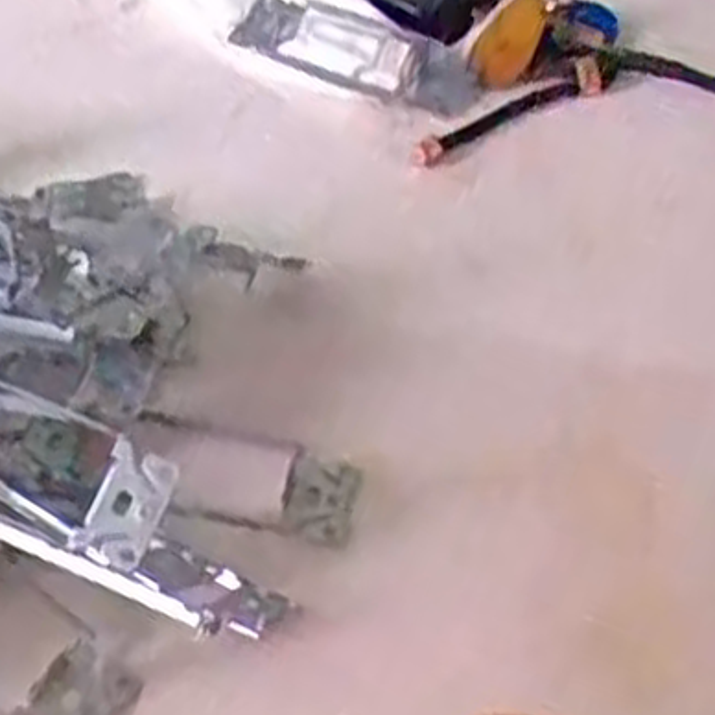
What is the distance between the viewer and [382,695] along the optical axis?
35.6cm

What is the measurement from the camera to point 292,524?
39.5 cm

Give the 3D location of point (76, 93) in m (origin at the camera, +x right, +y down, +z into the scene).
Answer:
(-0.116, -0.109, 0.550)

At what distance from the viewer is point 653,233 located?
485 mm

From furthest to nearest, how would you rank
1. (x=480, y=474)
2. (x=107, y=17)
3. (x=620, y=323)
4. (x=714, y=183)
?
(x=107, y=17), (x=714, y=183), (x=620, y=323), (x=480, y=474)

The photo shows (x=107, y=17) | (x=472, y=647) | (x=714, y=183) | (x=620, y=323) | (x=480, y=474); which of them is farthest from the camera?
(x=107, y=17)

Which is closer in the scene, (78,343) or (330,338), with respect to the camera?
(78,343)

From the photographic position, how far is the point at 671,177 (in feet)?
1.644

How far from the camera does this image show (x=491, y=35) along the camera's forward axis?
0.553 meters

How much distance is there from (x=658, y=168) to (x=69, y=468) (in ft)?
0.818

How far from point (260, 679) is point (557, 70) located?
303 millimetres

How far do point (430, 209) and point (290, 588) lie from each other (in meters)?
0.174

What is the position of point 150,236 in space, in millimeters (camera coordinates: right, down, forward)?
(-69, -40, 443)

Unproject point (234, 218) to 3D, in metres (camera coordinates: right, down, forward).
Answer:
(-0.046, -0.052, 0.497)

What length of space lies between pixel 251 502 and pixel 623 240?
0.176 metres

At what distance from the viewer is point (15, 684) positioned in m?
0.346

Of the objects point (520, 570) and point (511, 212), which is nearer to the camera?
point (520, 570)

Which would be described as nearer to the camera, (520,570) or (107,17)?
(520,570)

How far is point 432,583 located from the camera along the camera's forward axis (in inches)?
15.06

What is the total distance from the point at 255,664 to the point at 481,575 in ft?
0.242

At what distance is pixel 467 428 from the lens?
16.87 inches

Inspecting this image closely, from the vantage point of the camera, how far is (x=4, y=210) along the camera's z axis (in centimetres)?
44.9

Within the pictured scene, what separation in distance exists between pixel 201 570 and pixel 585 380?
14.7 centimetres
